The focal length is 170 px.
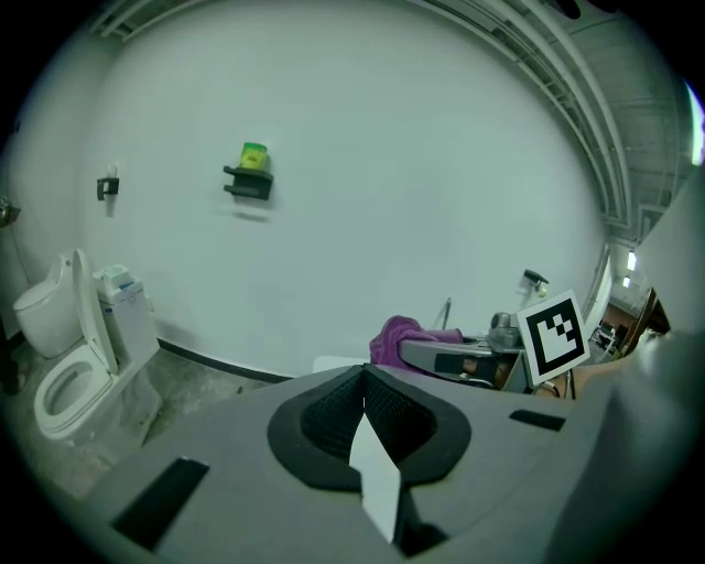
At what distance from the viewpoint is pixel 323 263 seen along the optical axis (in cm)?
71.3

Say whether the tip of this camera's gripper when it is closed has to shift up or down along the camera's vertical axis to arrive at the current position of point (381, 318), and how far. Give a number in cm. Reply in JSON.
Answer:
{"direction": "down", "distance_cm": 14.5}

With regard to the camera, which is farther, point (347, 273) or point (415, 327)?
point (347, 273)

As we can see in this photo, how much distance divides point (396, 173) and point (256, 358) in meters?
1.207

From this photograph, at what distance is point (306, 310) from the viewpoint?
0.779m

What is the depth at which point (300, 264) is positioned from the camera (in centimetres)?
70.0

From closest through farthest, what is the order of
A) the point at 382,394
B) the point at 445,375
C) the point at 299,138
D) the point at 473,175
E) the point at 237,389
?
the point at 382,394
the point at 445,375
the point at 299,138
the point at 473,175
the point at 237,389

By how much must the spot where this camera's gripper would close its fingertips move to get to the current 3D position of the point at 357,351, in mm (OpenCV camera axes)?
(-17, 354, 804)

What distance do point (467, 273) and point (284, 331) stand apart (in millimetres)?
1035

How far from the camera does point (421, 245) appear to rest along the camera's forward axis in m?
0.743

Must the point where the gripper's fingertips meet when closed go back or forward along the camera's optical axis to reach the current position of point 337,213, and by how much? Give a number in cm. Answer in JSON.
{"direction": "forward", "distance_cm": 53.8}

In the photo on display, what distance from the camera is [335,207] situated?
2.095 ft

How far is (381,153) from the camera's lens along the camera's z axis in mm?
582

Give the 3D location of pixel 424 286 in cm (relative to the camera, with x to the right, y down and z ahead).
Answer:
(33.7, 3.0, 82.5)

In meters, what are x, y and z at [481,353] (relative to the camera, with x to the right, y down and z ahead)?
(0.112, 0.066, 0.125)

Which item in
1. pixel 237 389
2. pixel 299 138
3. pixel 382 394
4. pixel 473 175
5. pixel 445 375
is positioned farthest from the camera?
pixel 237 389

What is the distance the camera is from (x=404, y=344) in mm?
177

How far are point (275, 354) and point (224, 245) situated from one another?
63.5 centimetres

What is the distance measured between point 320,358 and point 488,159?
4.122 ft

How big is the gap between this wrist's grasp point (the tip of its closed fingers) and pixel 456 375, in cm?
9.8

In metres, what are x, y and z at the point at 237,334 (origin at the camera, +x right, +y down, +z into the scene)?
(-0.666, 0.292, 0.774)

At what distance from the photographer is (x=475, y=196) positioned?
690 mm

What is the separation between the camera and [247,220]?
0.602 meters

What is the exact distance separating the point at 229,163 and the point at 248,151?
0.165 m

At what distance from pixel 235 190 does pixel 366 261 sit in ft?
1.971

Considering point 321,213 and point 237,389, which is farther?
point 237,389

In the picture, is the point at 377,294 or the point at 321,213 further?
the point at 377,294
